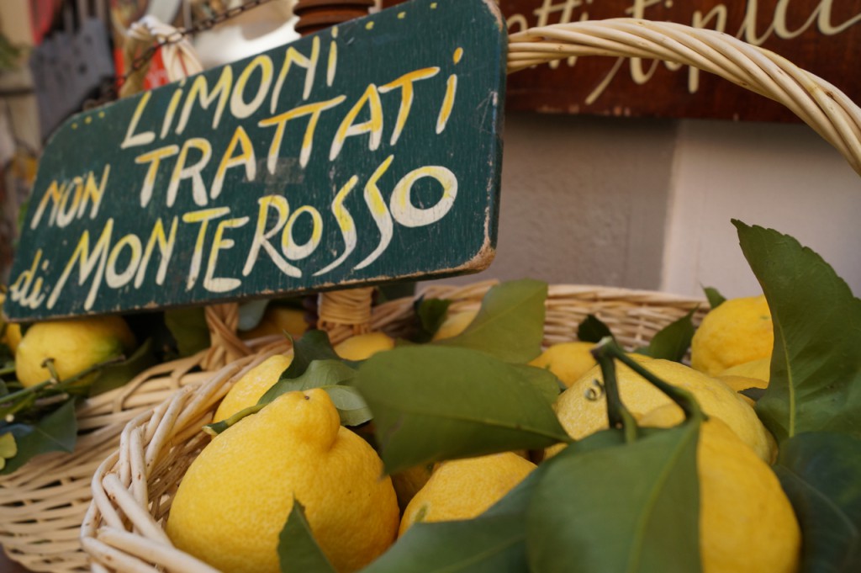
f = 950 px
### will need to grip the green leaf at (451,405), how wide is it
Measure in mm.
43 mm or so.

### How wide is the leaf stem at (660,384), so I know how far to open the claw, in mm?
The leaf stem at (660,384): about 4 mm.

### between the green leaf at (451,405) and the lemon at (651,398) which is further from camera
That would be the lemon.

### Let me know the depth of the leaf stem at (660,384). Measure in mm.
About 359 mm from the camera.

